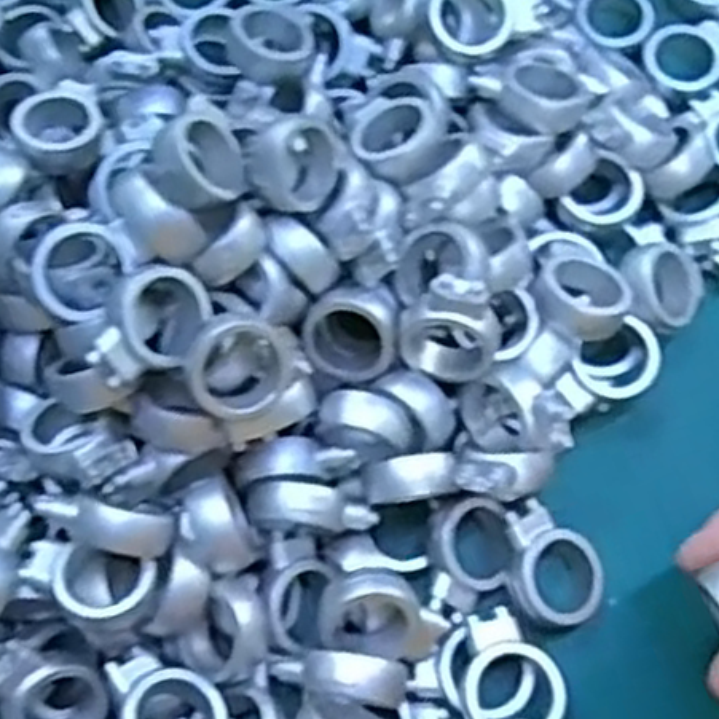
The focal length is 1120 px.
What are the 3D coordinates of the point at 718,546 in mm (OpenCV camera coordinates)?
(88, 46, 282)

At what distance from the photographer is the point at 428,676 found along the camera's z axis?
12.14 inches

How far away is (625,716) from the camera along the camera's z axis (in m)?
0.319

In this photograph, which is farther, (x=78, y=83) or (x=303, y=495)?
(x=78, y=83)

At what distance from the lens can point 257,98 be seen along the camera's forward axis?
1.103ft

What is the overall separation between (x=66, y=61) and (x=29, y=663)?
0.603 ft

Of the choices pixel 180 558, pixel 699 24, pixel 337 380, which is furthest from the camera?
pixel 699 24

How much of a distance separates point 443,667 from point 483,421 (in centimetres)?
6.8

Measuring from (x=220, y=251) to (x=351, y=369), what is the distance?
5.5cm

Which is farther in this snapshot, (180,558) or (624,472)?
(624,472)

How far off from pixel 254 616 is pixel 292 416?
5.3 centimetres

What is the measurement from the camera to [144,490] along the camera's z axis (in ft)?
0.960

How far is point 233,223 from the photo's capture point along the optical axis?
291 millimetres

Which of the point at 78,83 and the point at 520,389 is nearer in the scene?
the point at 520,389

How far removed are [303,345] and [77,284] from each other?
64mm

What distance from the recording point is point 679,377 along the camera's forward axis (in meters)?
0.345

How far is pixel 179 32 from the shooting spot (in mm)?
342

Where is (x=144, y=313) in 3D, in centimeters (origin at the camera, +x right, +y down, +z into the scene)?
(-5.6, -1.2, 29.1)

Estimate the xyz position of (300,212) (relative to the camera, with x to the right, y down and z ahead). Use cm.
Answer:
(-1.6, -3.9, 30.0)

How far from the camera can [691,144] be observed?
0.349 m

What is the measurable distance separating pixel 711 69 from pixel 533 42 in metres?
0.067

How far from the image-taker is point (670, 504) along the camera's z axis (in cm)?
33.9

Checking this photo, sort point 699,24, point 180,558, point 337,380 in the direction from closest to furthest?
1. point 180,558
2. point 337,380
3. point 699,24
